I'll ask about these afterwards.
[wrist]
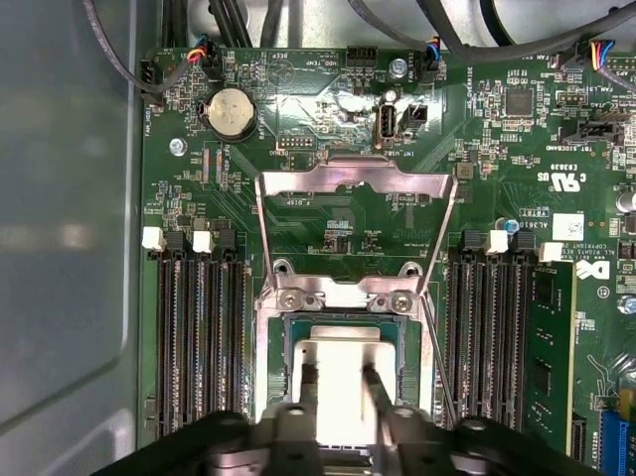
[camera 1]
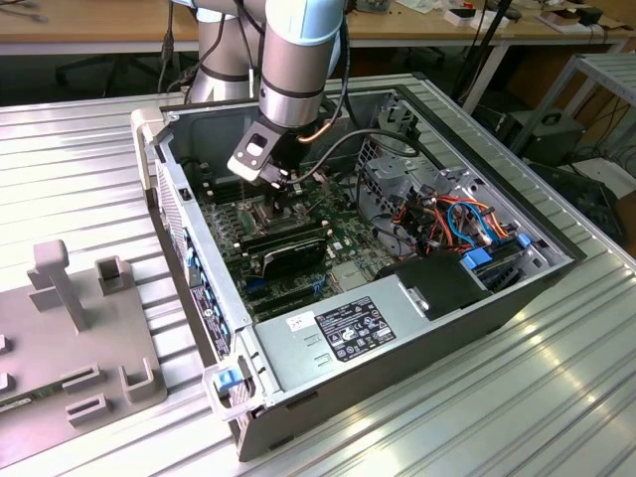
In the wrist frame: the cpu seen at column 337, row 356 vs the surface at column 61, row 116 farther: The cpu seen at column 337, row 356
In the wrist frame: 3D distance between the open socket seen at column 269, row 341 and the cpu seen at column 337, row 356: 1.2 inches
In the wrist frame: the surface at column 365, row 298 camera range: 6.5 inches
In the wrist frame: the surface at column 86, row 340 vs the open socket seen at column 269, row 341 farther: The open socket seen at column 269, row 341
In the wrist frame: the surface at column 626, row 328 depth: 6.6 inches
